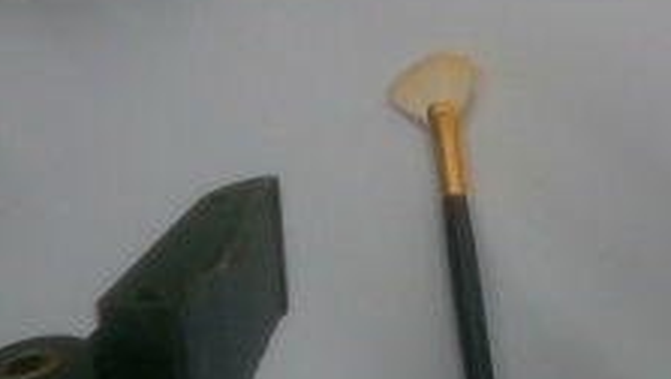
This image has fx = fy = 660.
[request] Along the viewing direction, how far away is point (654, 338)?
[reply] approx. 161 millimeters
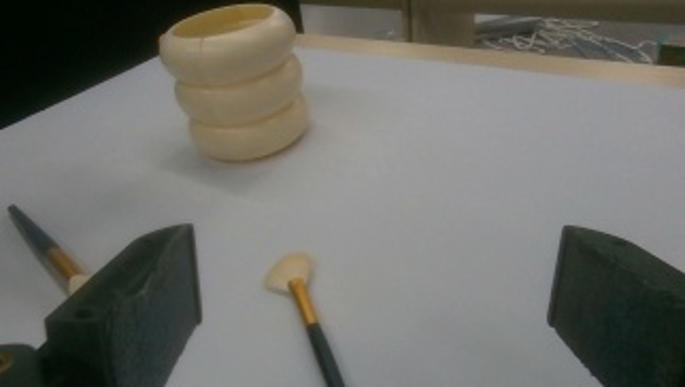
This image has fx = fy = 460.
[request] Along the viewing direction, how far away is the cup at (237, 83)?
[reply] approx. 333 millimeters
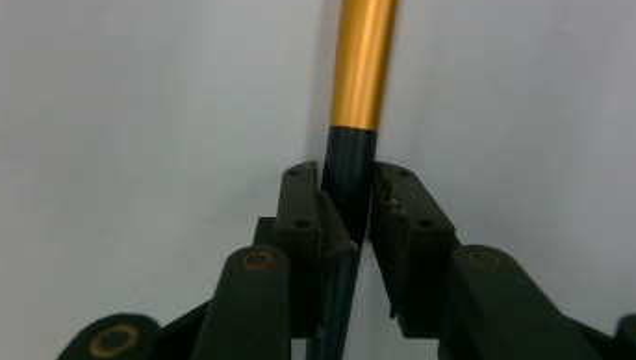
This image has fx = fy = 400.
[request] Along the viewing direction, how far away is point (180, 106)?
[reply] approx. 105 millimeters
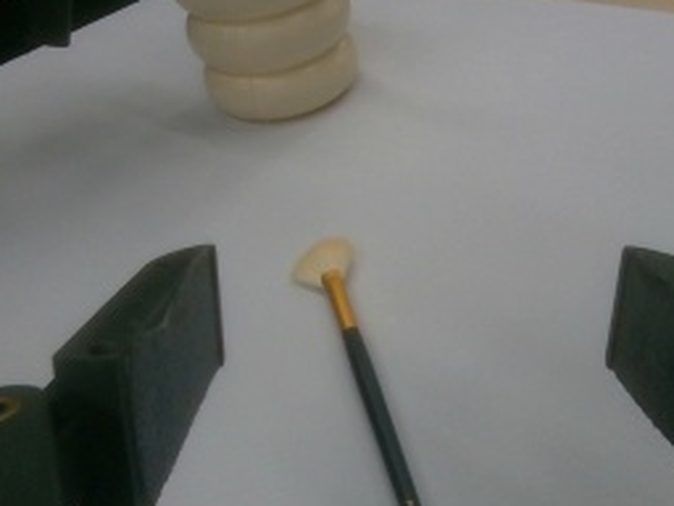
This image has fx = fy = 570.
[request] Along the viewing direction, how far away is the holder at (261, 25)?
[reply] approx. 317 millimeters
